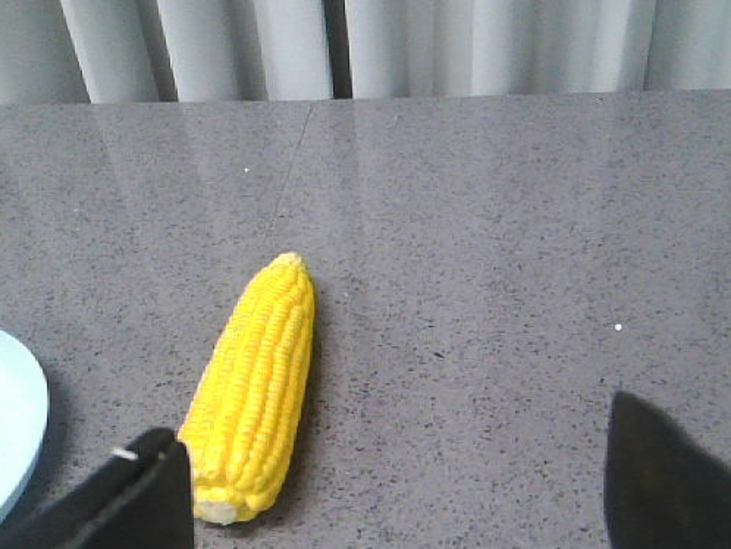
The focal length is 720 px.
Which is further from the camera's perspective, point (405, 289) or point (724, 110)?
point (724, 110)

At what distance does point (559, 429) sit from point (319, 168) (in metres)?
0.316

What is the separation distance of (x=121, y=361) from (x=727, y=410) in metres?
0.327

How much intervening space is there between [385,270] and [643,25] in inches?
14.84

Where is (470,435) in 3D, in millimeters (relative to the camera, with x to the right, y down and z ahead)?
(52, 80, 359)

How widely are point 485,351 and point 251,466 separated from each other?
6.21 inches

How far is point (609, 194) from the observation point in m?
0.529

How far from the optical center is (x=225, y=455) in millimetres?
303

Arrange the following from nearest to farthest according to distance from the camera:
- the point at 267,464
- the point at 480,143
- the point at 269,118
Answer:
the point at 267,464, the point at 480,143, the point at 269,118

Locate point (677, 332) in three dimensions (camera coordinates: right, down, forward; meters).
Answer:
(0.177, 0.033, 0.406)

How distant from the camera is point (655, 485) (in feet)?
0.318

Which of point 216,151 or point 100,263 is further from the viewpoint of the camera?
point 216,151

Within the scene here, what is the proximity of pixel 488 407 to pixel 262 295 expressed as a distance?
0.133 meters

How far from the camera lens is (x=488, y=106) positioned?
665mm

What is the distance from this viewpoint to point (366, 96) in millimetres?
713

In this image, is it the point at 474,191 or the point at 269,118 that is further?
the point at 269,118

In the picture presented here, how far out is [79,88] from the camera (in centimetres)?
75.1

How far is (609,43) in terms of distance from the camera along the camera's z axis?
0.662 m

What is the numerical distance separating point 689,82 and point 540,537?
53.5 cm

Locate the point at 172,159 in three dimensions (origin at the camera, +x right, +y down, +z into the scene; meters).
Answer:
(-0.163, -0.098, 0.621)

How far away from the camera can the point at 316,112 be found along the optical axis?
0.678m

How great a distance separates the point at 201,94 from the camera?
2.362ft

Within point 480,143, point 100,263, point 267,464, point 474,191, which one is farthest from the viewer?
point 480,143
